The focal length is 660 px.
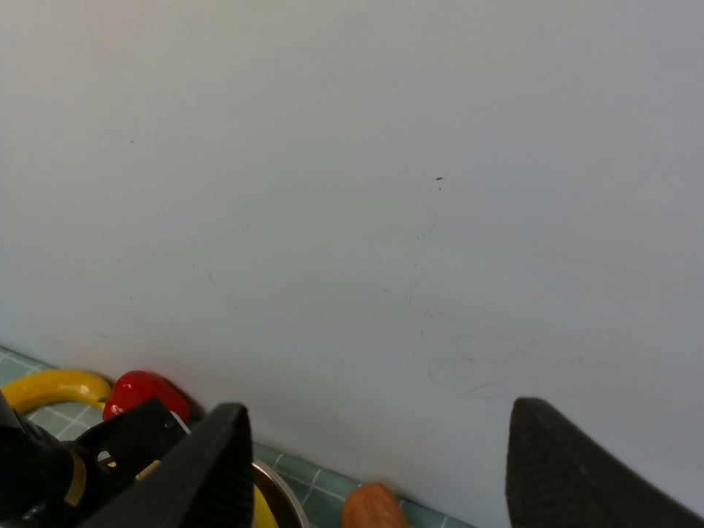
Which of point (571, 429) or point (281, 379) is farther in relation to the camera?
point (281, 379)

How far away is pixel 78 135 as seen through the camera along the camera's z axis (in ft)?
1.917

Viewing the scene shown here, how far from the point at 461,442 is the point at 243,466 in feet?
1.772

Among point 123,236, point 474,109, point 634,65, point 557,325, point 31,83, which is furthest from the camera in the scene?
point 123,236

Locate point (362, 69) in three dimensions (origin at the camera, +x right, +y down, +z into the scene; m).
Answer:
(0.007, -0.129, 0.444)

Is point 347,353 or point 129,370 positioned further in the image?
point 129,370

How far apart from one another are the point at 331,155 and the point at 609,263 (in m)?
0.210

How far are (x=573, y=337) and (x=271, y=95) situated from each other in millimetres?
287

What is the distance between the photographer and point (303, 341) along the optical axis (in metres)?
0.624

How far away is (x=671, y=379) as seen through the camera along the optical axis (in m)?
0.486

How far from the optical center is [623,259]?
1.469 ft

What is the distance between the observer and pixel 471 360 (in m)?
0.554

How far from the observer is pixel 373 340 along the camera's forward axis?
58.6 cm

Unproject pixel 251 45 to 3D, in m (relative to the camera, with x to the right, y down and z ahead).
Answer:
(-0.070, -0.152, 0.466)

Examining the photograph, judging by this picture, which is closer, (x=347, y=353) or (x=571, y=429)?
(x=571, y=429)

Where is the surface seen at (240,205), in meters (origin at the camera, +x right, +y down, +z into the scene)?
(-0.093, -0.049, 0.556)

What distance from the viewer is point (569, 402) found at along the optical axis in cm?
53.7

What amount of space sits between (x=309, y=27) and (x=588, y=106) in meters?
0.185

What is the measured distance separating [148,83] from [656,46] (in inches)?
14.16

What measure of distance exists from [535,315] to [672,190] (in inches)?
5.46

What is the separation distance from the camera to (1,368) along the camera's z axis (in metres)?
0.837

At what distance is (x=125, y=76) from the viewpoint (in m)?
0.526

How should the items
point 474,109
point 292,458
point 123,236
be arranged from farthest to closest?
point 292,458 > point 123,236 > point 474,109
